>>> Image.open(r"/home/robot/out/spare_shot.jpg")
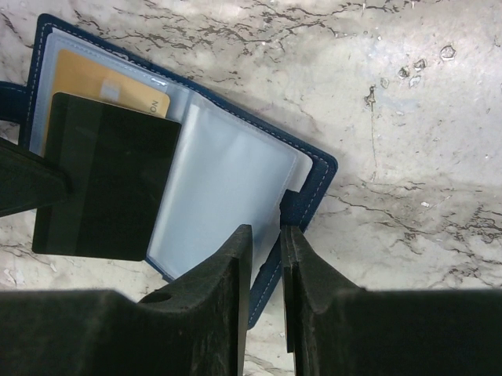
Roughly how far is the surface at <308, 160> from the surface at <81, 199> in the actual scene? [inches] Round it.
roughly 4 in
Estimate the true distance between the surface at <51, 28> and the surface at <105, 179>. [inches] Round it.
roughly 3 in
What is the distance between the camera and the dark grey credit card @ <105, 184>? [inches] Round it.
roughly 7 in
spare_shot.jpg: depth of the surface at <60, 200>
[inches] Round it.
roughly 6 in
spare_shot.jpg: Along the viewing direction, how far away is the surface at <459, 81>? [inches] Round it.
roughly 5 in
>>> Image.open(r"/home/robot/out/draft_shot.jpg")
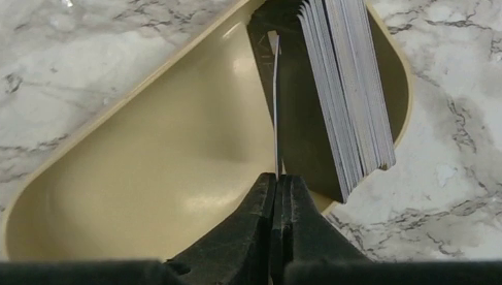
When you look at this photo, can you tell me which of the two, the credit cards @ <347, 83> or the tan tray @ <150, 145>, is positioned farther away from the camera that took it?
the tan tray
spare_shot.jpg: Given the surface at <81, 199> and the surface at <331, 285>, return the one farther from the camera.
the surface at <81, 199>
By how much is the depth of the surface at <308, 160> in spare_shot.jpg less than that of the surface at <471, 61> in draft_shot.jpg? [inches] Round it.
4 in
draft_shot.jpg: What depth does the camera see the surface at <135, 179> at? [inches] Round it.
roughly 9 in
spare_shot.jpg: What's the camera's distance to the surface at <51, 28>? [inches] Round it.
roughly 7 in
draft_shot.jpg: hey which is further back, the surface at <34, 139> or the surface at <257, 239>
the surface at <34, 139>
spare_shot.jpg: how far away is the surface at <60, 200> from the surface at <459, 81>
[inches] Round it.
roughly 7 in
